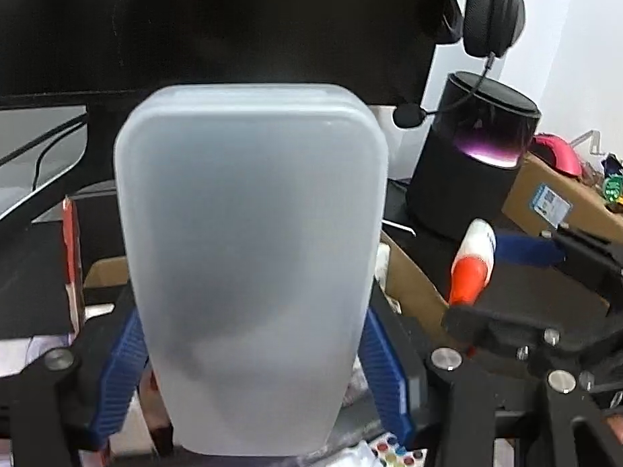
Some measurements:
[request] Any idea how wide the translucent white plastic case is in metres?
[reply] 0.055
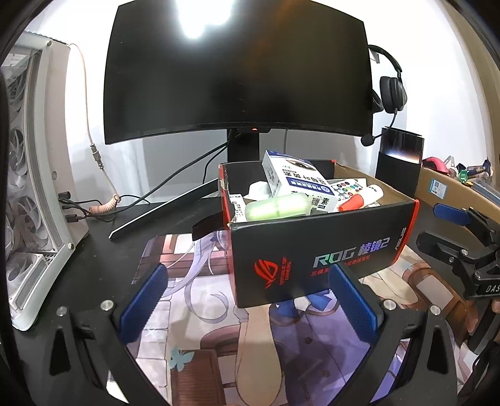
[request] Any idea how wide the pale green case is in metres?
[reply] 0.018
